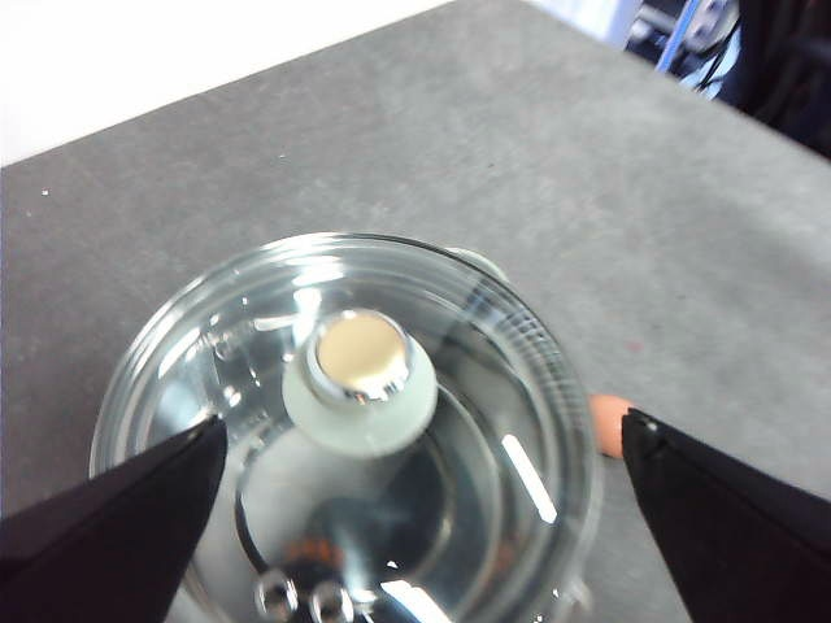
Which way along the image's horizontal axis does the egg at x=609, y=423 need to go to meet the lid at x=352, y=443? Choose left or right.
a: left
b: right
a
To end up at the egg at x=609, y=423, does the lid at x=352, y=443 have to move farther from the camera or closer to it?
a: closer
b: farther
b
